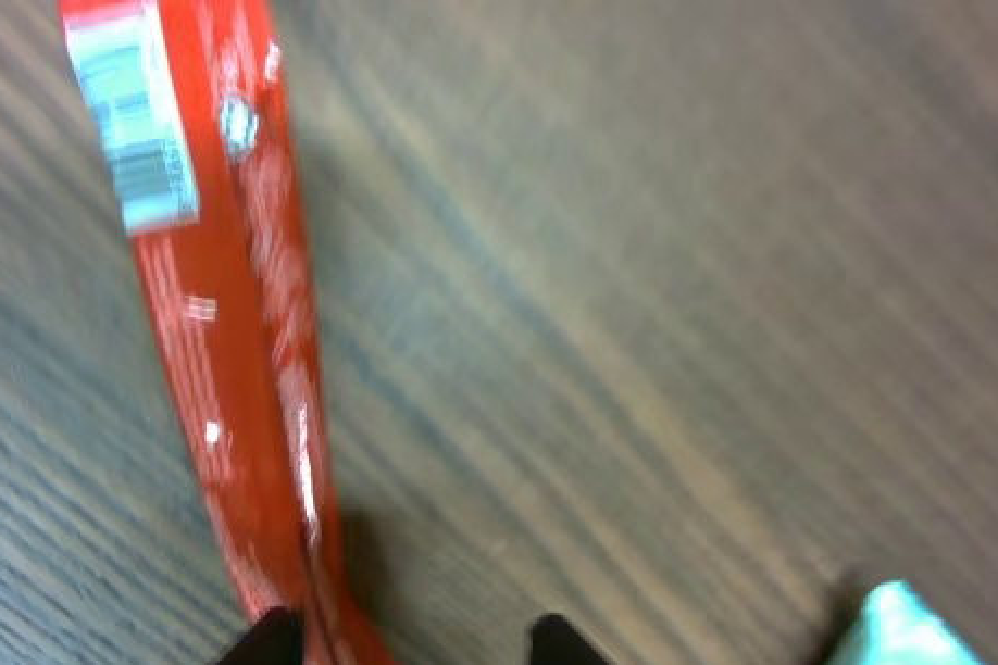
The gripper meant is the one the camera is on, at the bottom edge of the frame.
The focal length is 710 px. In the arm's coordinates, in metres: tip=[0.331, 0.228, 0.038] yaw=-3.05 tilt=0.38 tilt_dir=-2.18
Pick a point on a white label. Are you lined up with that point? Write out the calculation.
White label: at (116, 46)
Spot straight below the gripper: (365, 536)
Gap right in the image ≈ -0.039 m
Gap up in the image ≈ 0.085 m
Image right, in the arm's axes = (cos(yaw), sin(yaw)) = (cos(-3.05), sin(-3.05)) = (-0.996, -0.091)
Image up, in the arm's axes = (-sin(yaw), cos(yaw)) = (0.091, -0.996)
Move = gap right × image right + gap up × image up = -0.039 × (-0.996, -0.091) + 0.085 × (0.091, -0.996) = (0.047, -0.081) m
New position = tip + move = (0.331, 0.228) + (0.047, -0.081) = (0.378, 0.147) m
Distance to move = √(0.047² + (-0.081)²) = 0.094 m
Lined up (within 0.02 m)? 0.094 ≥ 0.02, so no
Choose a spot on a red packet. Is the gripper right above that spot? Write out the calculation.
Red packet: at (175, 57)
Spot straight below the gripper: (365, 536)
Gap right in the image ≈ -0.031 m
Gap up in the image ≈ 0.083 m
Image right, in the arm's axes = (cos(yaw), sin(yaw)) = (cos(-3.05), sin(-3.05)) = (-0.996, -0.091)
Image up, in the arm's axes = (-sin(yaw), cos(yaw)) = (0.091, -0.996)
Move = gap right × image right + gap up × image up = -0.031 × (-0.996, -0.091) + 0.083 × (0.091, -0.996) = (0.038, -0.080) m
New position = tip + move = (0.331, 0.228) + (0.038, -0.080) = (0.369, 0.148) m
Distance to move = √(0.038² + (-0.080)²) = 0.089 m
Lined up (within 0.02 m)? 0.089 ≥ 0.02, so no
